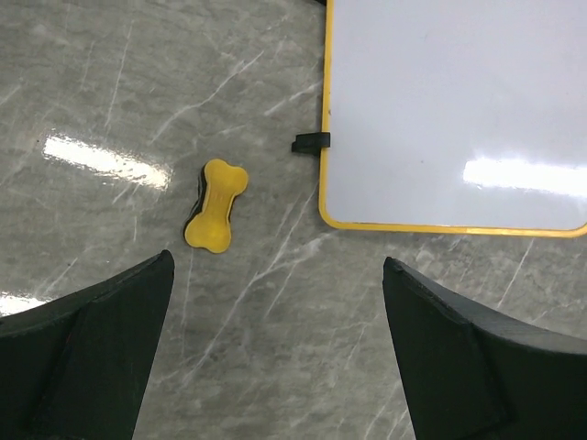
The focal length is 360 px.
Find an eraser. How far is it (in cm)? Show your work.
Position in the image: (215, 206)
Edges: (203, 247), (228, 163)
Span in the image = √((228 − 203)² + (247 − 163)²) = 88 px
Actual span ≈ 7.1 cm
Depth = focal length × actual span / span in the image = 360 × 7.1 / 88 = 29.0 cm
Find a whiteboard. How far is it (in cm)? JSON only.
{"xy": [459, 110], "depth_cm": 28.7}
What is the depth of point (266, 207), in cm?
32.7
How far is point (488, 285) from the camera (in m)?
0.439
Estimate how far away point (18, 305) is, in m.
0.255
